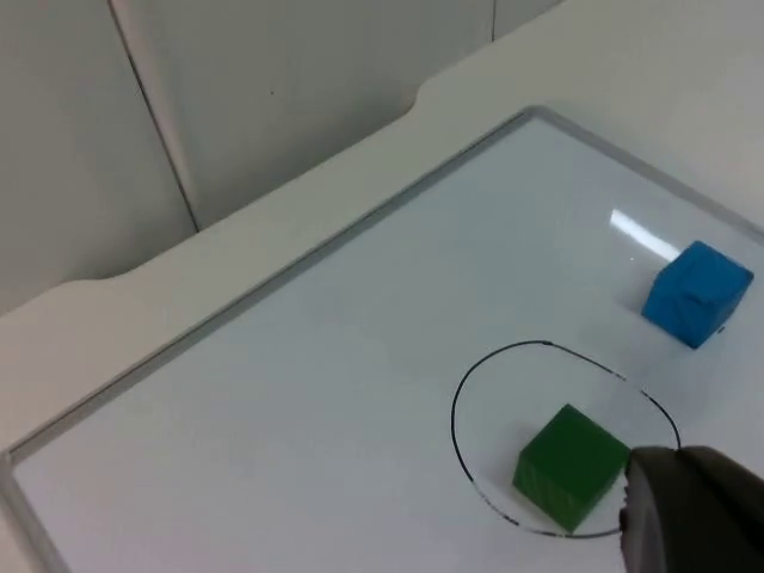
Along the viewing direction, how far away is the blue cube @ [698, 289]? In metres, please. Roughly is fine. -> Roughly 0.52m from the viewpoint.
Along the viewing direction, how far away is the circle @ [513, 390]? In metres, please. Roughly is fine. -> Roughly 0.54m from the viewpoint.
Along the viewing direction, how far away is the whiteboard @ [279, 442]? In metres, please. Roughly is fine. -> Roughly 0.52m from the viewpoint.
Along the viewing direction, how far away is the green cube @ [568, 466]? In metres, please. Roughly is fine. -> Roughly 0.45m from the viewpoint.
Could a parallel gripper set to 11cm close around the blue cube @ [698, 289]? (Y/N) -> Y
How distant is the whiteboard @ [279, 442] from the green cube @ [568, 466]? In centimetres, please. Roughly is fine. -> They're about 20cm apart.
